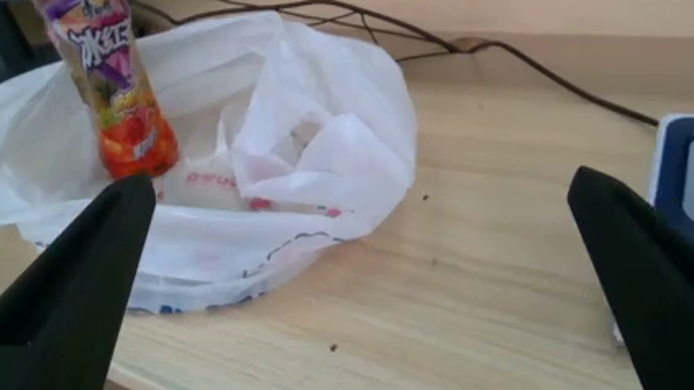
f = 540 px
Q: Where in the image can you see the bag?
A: (294,126)
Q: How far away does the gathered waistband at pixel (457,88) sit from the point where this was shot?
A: no gathered waistband in this image
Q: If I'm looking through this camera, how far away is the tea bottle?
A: 14.9 inches
